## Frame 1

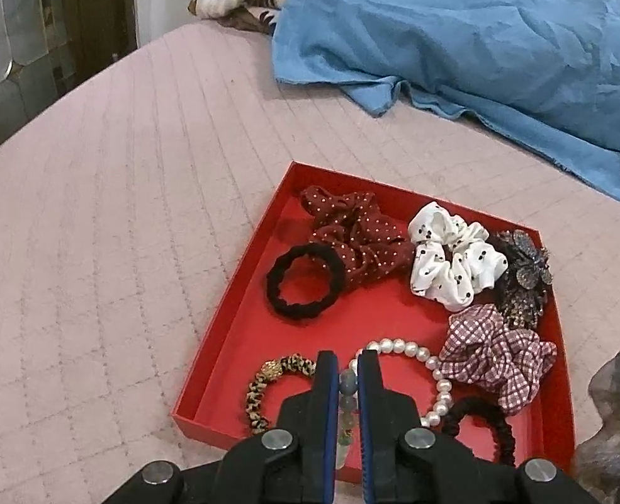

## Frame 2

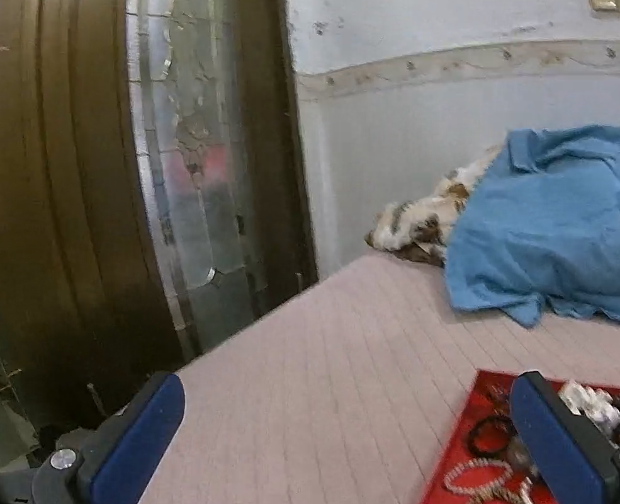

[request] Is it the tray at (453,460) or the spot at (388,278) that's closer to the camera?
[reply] The tray at (453,460)
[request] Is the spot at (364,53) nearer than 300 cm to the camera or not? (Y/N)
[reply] Y
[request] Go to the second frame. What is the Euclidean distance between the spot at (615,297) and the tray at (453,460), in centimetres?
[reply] 48.4 cm
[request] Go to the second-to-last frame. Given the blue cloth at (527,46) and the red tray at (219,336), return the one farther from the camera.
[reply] The blue cloth
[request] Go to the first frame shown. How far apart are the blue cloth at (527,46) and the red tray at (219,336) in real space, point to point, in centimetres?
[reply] 54.7 cm
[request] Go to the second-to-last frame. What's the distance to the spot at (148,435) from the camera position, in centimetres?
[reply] 19.7 cm
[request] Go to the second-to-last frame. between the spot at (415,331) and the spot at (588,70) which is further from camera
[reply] The spot at (588,70)
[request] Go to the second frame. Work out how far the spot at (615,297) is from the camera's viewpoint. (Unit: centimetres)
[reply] 54.5 cm
